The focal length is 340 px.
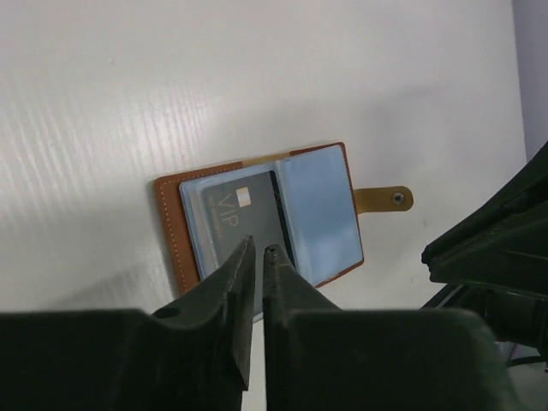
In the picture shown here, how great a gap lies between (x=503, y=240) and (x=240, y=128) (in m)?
0.16

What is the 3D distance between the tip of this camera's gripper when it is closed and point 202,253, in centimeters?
5.5

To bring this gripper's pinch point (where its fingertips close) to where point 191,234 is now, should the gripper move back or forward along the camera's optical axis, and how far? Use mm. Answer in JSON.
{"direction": "forward", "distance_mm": 38}

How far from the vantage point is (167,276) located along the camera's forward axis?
0.612 ft

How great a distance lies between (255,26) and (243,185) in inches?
4.41

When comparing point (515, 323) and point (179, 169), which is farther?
point (515, 323)

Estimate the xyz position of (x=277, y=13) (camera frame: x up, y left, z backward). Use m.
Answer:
(0.141, -0.001, -0.238)

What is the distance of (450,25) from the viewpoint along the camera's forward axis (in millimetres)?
413

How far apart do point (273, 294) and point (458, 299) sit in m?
0.42

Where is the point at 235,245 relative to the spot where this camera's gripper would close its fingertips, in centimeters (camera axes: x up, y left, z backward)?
(-0.3, 1.8, -5.2)

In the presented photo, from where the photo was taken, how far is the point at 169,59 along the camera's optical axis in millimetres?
188

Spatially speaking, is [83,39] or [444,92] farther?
[444,92]

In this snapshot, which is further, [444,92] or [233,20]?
[444,92]

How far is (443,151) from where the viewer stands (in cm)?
39.7

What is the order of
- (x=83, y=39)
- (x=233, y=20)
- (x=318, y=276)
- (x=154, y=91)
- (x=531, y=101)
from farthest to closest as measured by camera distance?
(x=531, y=101) → (x=318, y=276) → (x=233, y=20) → (x=154, y=91) → (x=83, y=39)

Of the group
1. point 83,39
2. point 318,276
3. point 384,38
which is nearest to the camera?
point 83,39

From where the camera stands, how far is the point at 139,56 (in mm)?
179

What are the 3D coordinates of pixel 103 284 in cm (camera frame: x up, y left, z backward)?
(-3.7, 8.6, -16.6)

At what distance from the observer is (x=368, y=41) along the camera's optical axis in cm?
30.5

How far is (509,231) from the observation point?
0.16 m

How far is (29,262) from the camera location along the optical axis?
0.15 metres

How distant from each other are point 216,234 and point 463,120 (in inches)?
15.34

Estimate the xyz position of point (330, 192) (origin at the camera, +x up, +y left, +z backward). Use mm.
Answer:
(13, -41, -251)

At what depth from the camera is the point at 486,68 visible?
486mm

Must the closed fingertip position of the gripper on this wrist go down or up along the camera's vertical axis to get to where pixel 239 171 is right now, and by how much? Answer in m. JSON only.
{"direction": "up", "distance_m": 0.042}

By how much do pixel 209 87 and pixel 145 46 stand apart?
0.04 metres

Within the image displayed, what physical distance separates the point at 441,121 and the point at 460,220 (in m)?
0.13
